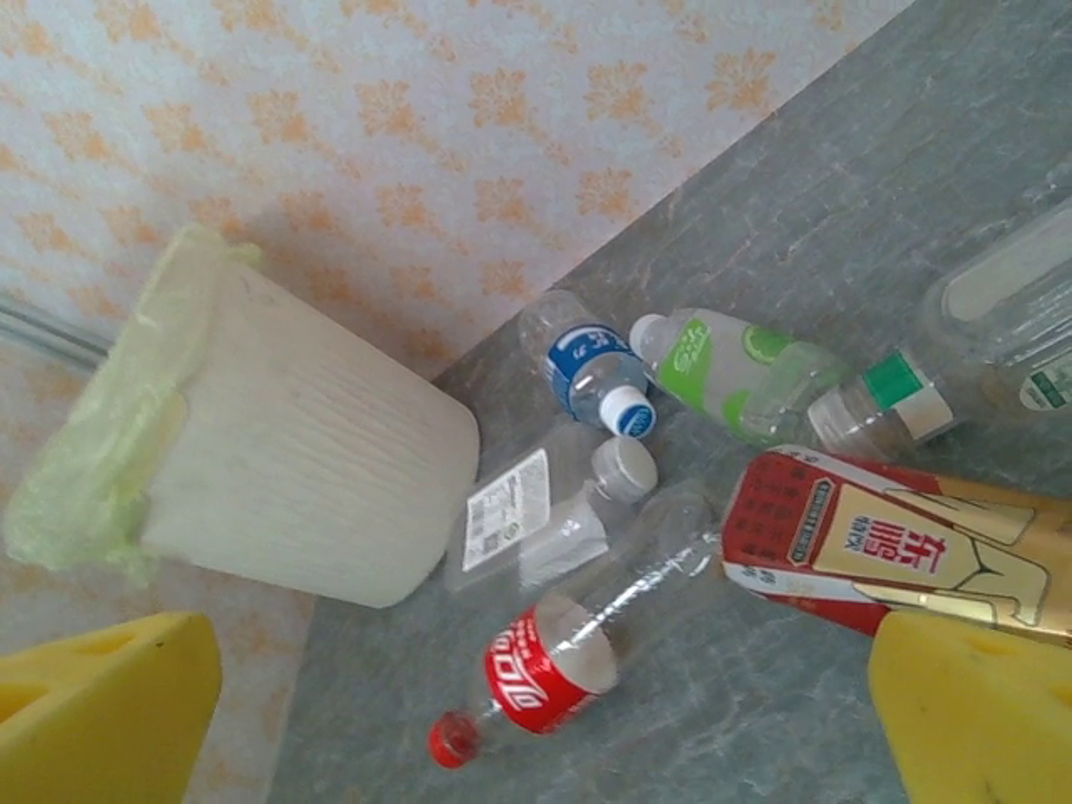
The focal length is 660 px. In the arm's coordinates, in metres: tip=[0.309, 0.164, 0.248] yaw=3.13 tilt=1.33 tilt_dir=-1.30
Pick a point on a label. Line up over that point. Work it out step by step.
Label: pixel (898, 386)
Going straight down, the gripper lands: below the image
Gap right in the image ≈ 0.020 m
Gap up in the image ≈ 0.152 m
Image right, in the arm's axes = (cos(yaw), sin(yaw)) = (cos(3.13), sin(3.13)) = (-1.000, 0.012)
Image up, in the arm's axes = (-sin(yaw), cos(yaw)) = (-0.012, -1.000)
Move = gap right × image right + gap up × image up = 0.020 × (-1.000, 0.012) + 0.152 × (-0.012, -1.000) = (-0.022, -0.152) m
Goal = tip + move = (0.309, 0.164) + (-0.022, -0.152) = (0.287, 0.012) m
Distance to move = √((-0.022)² + (-0.152)²) = 0.154 m
Already lined up (within 0.02 m)? 0.154 ≥ 0.02, so no
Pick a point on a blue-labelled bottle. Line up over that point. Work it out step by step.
Blue-labelled bottle: pixel (593, 372)
Going straight down, the gripper lands: below the image
Gap right in the image ≈ -0.139 m
Gap up in the image ≈ 0.271 m
Image right, in the arm's axes = (cos(yaw), sin(yaw)) = (cos(3.13), sin(3.13)) = (-1.000, 0.012)
Image up, in the arm's axes = (-sin(yaw), cos(yaw)) = (-0.012, -1.000)
Move = gap right × image right + gap up × image up = -0.139 × (-1.000, 0.012) + 0.271 × (-0.012, -1.000) = (0.136, -0.273) m
Goal = tip + move = (0.309, 0.164) + (0.136, -0.273) = (0.445, -0.109) m
Distance to move = √(0.136² + (-0.273)²) = 0.305 m
Already lined up (within 0.02 m)? 0.305 ≥ 0.02, so no
